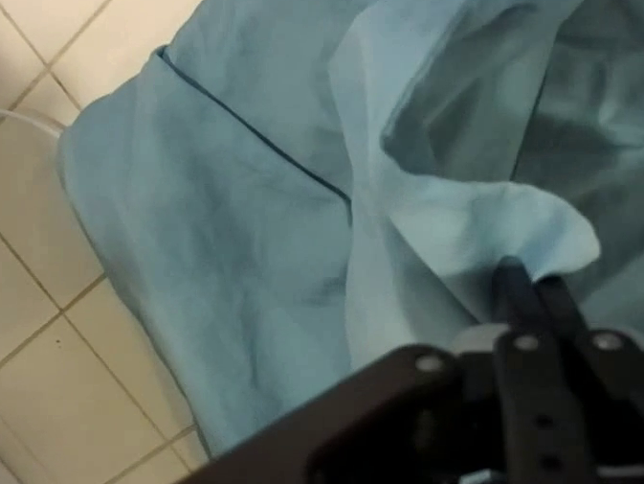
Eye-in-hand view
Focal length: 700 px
Which one is less deep in the scene, the point at <16, 188> or the point at <311, 390>?
Answer: The point at <311, 390>, by the look of it.
Checking: how far is the point at <594, 317> from my camera right now? Measure in cm.
Answer: The point at <594, 317> sits about 33.1 cm away.
Less than 70 cm between the lens and the point at <36, 131>? Write 1 for yes and 0 for no.
Answer: 1
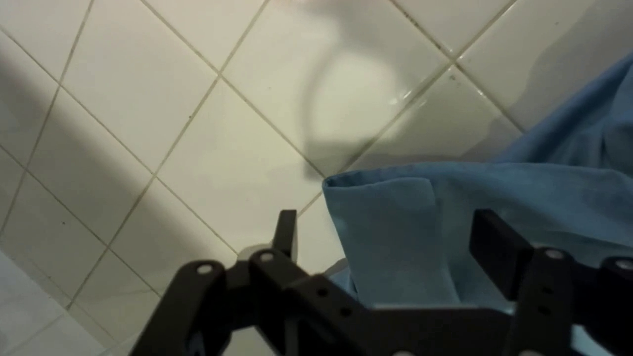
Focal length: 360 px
Which one is less deep in the scene, the point at <80, 140> or the pillowcase @ <385, 237>?
Answer: The pillowcase @ <385, 237>, by the look of it.
Checking: how far is the point at <536, 271> from my camera right now? Measure in cm.
Answer: The point at <536, 271> sits about 10.3 cm away.
Less than 50 cm between the lens and the point at <525, 104>? Write 1 for yes and 0 for no.
Answer: 1
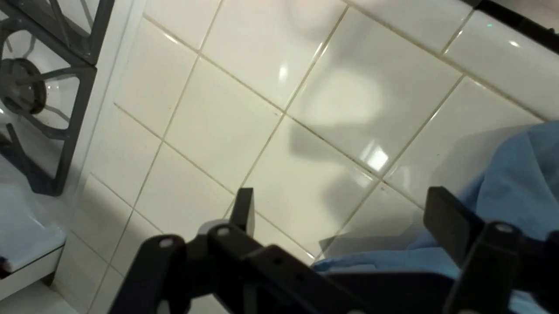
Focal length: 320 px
Which one is less deep in the scene, the black grate @ <56, 131> or the point at <361, 256>?
Answer: The point at <361, 256>, by the look of it.
Checking: how far is the pillowcase @ <519, 183> from my camera right now? Measure in cm.
Answer: The pillowcase @ <519, 183> sits about 22.1 cm away.
Less than 80 cm between the lens and the point at <259, 226>? Write 1 for yes and 0 for no.
Answer: 1
